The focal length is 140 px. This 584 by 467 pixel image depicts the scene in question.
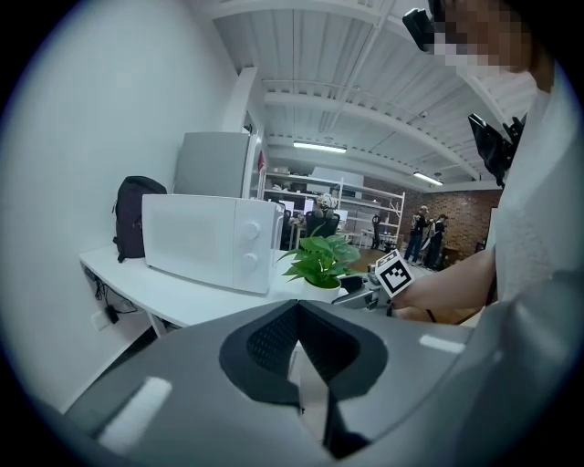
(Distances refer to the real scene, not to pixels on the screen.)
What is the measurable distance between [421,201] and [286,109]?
5.260 metres

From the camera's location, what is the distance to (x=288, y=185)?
3.777 metres

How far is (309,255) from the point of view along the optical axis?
0.997 ft

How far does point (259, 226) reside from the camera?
31.6 centimetres

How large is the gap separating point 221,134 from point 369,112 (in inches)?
93.87

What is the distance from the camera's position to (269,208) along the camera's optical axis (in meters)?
0.310

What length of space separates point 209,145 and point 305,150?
11.243 ft

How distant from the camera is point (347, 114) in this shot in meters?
1.787

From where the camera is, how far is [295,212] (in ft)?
10.822

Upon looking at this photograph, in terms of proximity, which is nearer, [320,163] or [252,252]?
[252,252]

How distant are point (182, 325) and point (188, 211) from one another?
0.898 feet

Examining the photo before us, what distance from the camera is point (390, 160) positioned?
3267mm

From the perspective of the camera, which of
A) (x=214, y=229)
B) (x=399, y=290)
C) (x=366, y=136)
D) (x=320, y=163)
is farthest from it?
(x=320, y=163)

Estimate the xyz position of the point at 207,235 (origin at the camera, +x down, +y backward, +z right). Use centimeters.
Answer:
(0.5, -31.9, -22.4)

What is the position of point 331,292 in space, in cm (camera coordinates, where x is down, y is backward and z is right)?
(13.3, -29.6, 8.2)

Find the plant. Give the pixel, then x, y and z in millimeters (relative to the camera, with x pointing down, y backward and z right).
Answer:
(319,260), at (59, -302, 54)

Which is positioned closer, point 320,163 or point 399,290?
point 399,290

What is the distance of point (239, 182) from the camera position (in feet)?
2.757
